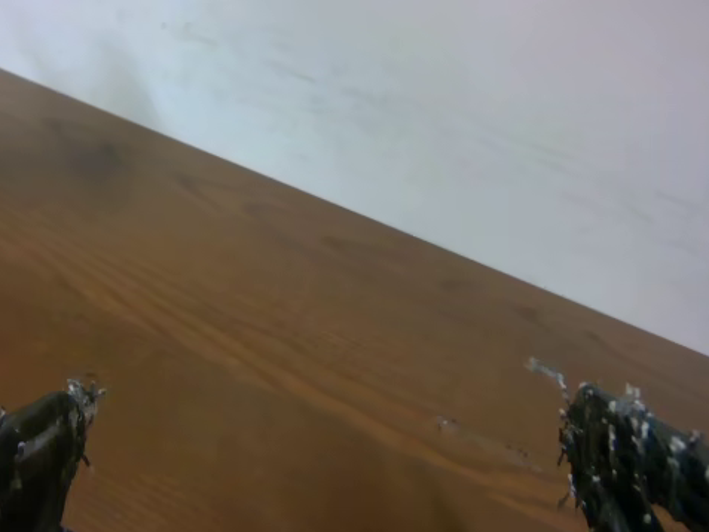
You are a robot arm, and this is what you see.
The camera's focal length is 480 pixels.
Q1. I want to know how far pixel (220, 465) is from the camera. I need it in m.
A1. 0.272m

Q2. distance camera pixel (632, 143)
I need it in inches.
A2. 20.9in

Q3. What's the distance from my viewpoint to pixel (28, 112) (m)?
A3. 0.591m

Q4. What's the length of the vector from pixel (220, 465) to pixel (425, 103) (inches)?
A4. 17.7in

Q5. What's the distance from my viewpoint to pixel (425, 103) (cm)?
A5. 56.4cm

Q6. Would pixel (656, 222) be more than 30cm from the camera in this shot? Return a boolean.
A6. True

